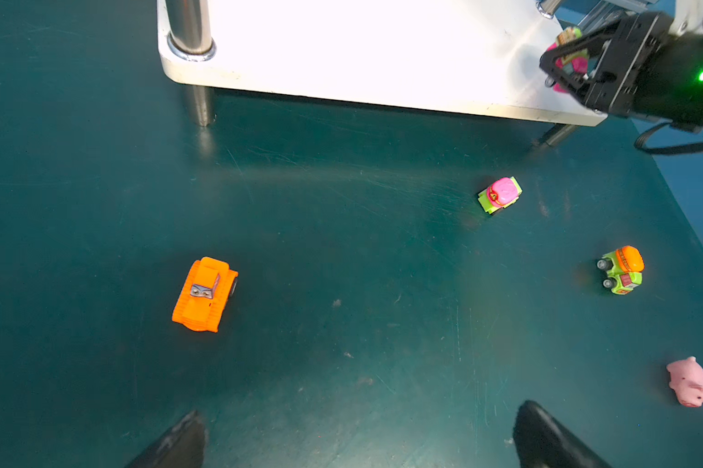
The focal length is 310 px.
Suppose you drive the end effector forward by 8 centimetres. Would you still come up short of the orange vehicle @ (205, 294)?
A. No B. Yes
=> B
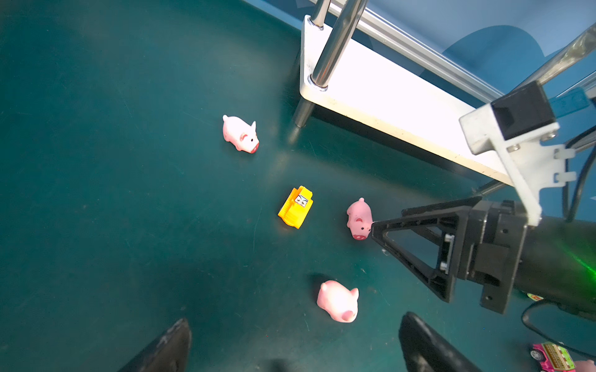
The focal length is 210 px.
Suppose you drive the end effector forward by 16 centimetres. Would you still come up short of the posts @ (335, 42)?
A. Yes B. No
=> A
